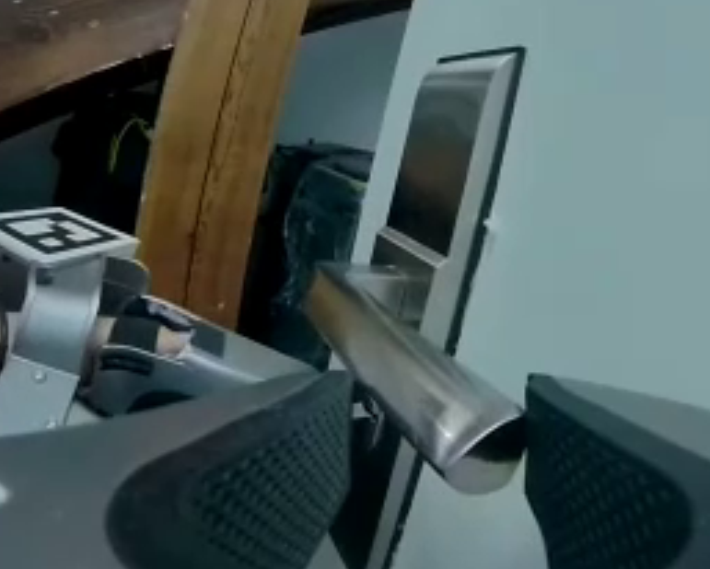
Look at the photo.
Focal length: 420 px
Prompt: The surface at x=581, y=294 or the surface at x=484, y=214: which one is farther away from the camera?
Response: the surface at x=484, y=214

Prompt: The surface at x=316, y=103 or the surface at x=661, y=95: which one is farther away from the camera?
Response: the surface at x=316, y=103

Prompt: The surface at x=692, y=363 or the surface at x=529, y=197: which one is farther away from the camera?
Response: the surface at x=529, y=197

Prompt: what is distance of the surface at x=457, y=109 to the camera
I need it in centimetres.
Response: 18.8 centimetres

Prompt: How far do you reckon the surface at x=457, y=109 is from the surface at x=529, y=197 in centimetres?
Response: 6.3 centimetres

